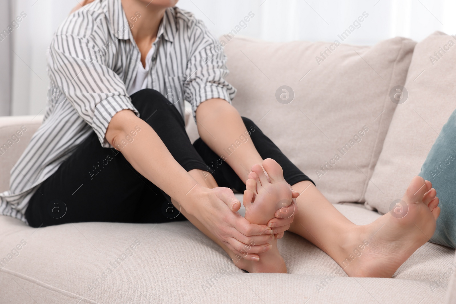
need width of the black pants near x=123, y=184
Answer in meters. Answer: About 0.321 m, judging by the image.
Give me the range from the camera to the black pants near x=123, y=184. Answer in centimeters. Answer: Depth: 134.4 cm.
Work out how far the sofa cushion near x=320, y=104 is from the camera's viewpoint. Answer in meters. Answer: 1.608 m from the camera.
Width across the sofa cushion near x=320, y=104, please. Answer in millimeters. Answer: 538 mm, roughly.
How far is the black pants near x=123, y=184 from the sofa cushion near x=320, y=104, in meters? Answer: Around 0.640 m.
